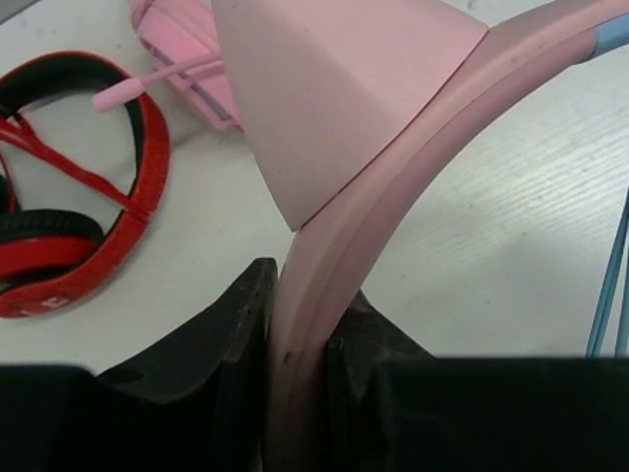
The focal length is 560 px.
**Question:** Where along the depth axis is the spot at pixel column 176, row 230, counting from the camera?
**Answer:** 0.408 metres from the camera.

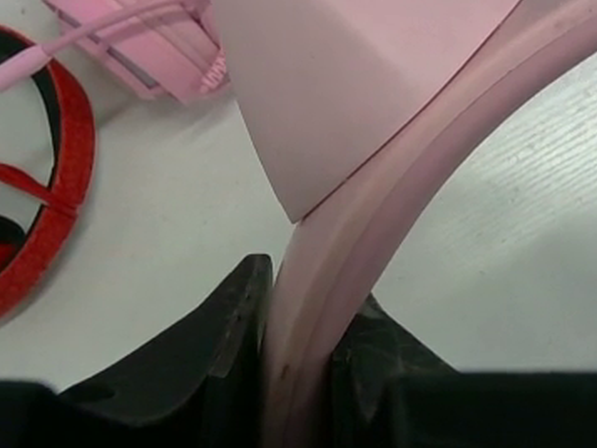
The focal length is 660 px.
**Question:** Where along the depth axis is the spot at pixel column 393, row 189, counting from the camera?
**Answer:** 0.085 metres from the camera.

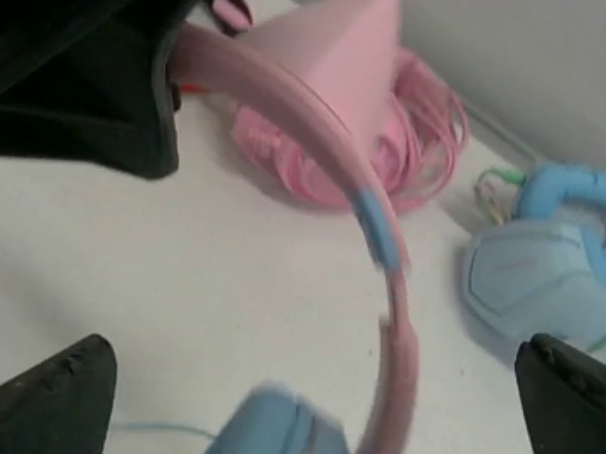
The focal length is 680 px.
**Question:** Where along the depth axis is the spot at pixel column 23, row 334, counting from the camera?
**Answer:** 0.456 metres from the camera.

